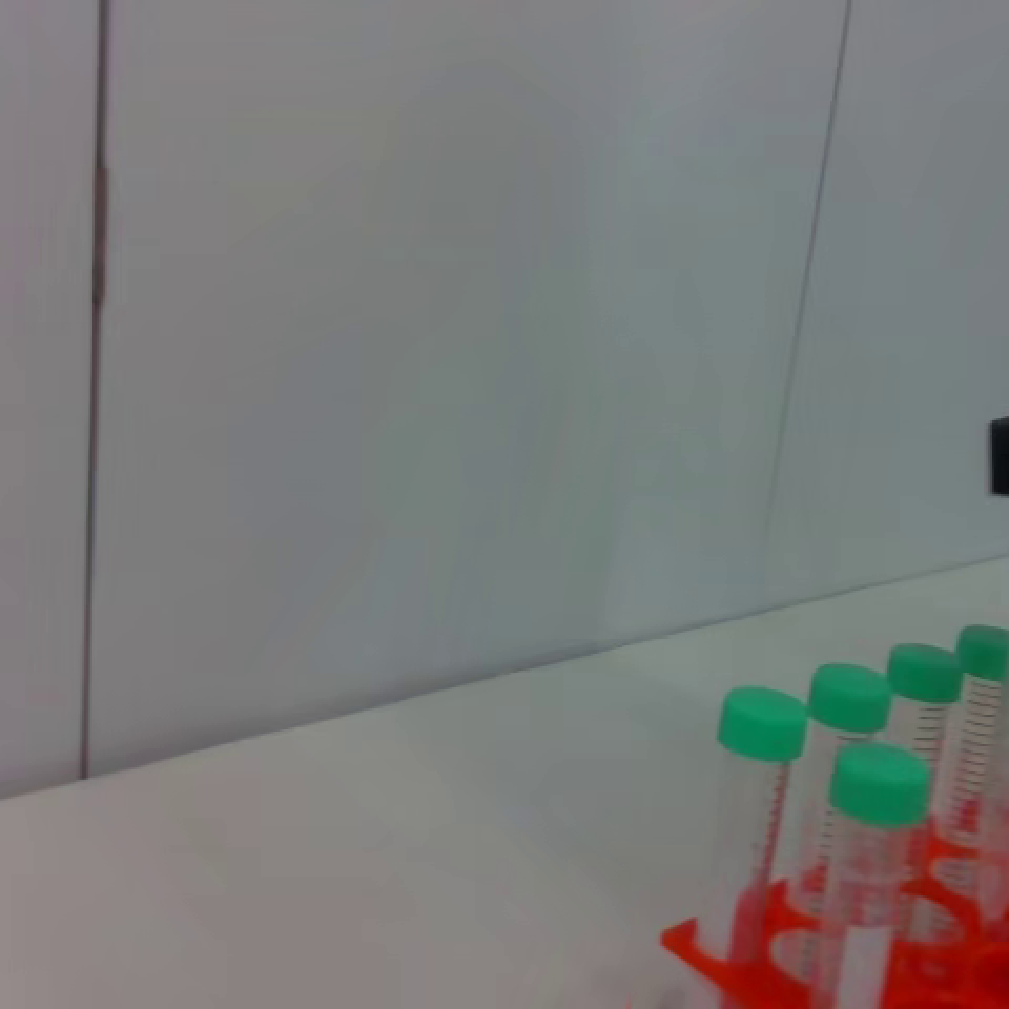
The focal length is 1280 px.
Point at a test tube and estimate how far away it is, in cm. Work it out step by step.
Location: (764, 724)
Endpoints: (723, 958), (768, 691)
Size in the image = √((768 − 723)² + (958 − 691)²) = 271 px
True size ≈ 6.6 cm
Distance = focal length × true size ÷ size in the image = 1280 × 6.6 ÷ 271 = 31.2 cm
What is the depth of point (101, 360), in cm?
44.2
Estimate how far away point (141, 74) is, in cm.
42.5
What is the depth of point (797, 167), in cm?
66.0
